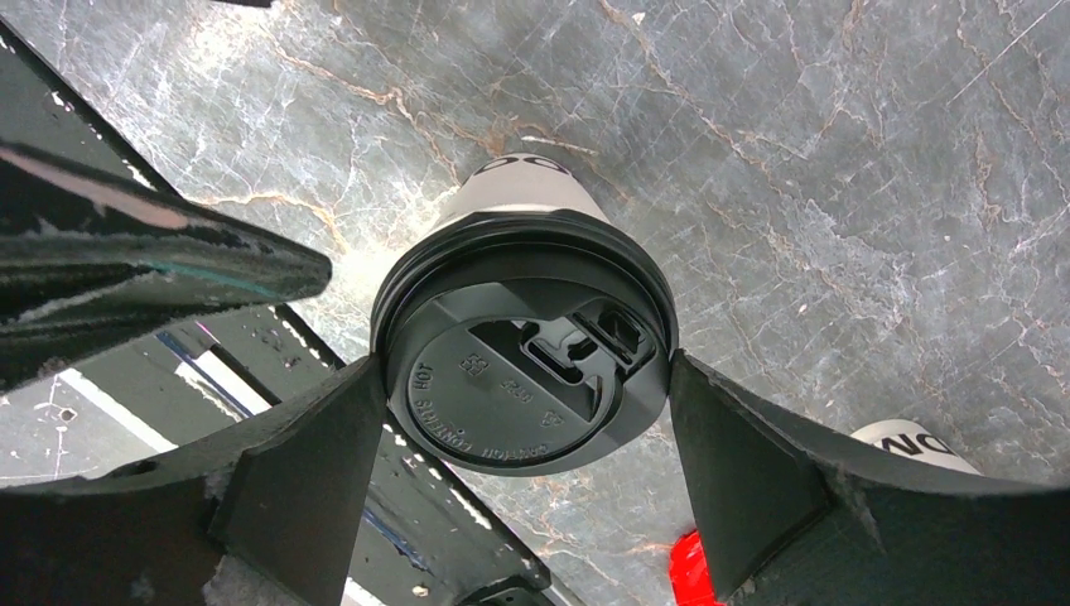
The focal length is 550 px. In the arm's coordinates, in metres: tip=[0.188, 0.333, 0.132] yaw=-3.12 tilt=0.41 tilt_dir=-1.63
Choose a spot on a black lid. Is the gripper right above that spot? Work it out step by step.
Black lid: pixel (524, 360)
Spot straight below the gripper: (526, 366)
Gap right in the picture ≈ 0.000 m
Gap up in the picture ≈ 0.003 m
Picture right, in the arm's axes = (cos(yaw), sin(yaw)) = (cos(-3.12), sin(-3.12)) = (-1.000, -0.022)
Picture up, in the arm's axes = (-sin(yaw), cos(yaw)) = (0.022, -1.000)
Move = gap right × picture right + gap up × picture up = 0.000 × (-1.000, -0.022) + 0.003 × (0.022, -1.000) = (0.000, -0.003) m
Target = tip + move = (0.188, 0.333) + (0.000, -0.003) = (0.188, 0.330) m
Distance to move = √(0.000² + (-0.003)²) = 0.003 m
Lined up (within 0.02 m)? 0.003 < 0.02, so yes
